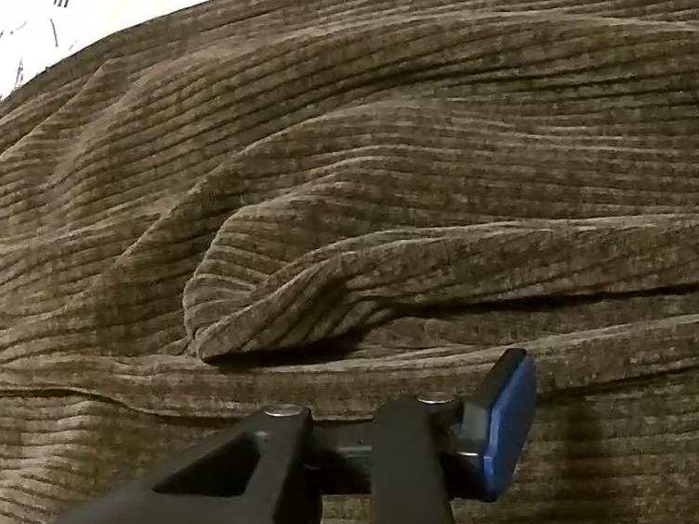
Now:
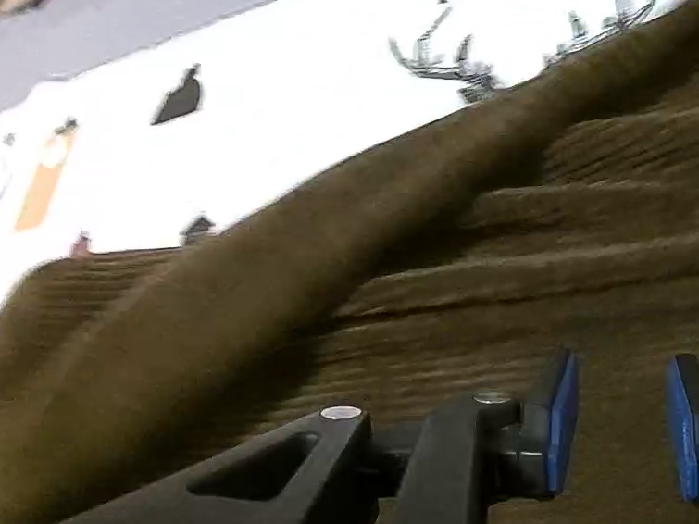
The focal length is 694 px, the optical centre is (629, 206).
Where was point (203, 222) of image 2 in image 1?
hidden
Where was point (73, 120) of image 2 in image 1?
out of view
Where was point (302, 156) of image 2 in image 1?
hidden
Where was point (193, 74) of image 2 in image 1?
out of view
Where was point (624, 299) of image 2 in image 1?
out of view
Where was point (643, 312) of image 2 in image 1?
out of view
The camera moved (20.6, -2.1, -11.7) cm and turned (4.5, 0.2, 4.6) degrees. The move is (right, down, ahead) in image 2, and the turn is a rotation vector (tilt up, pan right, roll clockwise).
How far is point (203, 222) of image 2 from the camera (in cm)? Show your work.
Match in image 1: hidden, so can't triangulate
Estimated depth ≈ 39.5 cm
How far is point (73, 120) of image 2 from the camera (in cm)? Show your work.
Match in image 1: out of view, so can't triangulate
Estimated depth ≈ 50.0 cm
